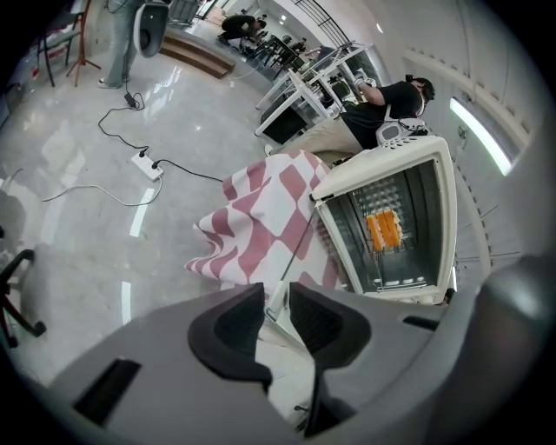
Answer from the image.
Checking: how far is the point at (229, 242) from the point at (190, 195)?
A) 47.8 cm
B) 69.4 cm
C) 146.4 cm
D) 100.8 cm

B

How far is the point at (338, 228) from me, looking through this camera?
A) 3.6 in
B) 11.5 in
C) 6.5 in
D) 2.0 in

B

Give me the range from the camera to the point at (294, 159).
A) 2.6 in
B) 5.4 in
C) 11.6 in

C

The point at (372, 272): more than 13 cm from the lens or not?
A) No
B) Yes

B

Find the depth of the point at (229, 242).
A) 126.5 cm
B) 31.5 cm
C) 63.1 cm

B

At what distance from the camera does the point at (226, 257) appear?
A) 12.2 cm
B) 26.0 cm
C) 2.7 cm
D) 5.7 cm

B

